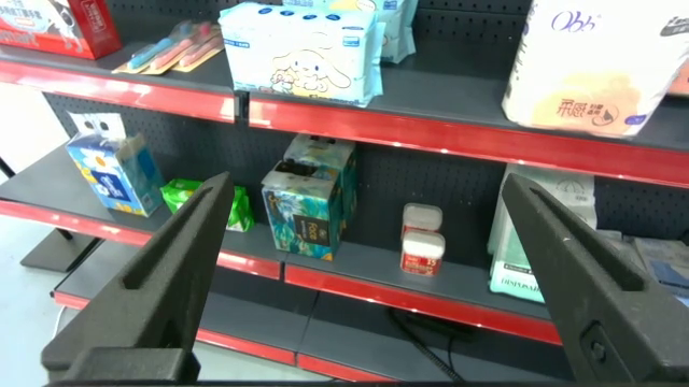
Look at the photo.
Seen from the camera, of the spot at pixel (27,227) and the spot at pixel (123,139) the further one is the spot at pixel (27,227).
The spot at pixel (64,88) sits 0.573 m from the camera.
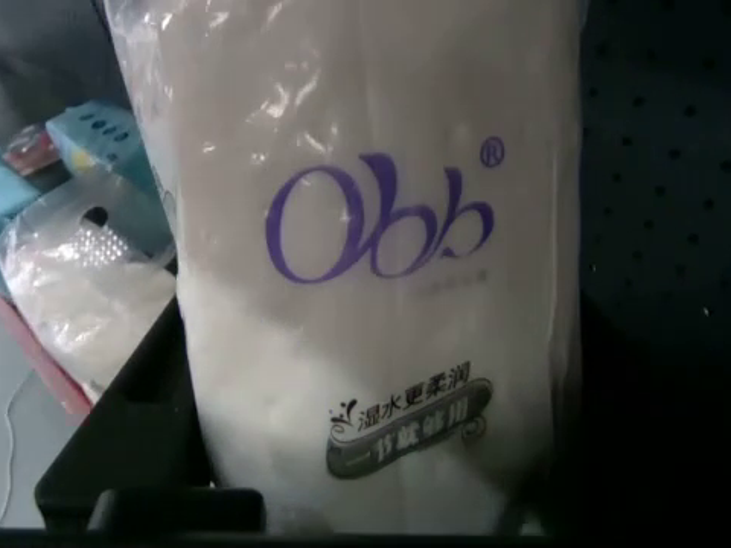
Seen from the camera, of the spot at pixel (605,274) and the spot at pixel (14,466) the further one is the spot at pixel (14,466).
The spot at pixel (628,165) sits 0.327 m from the camera.
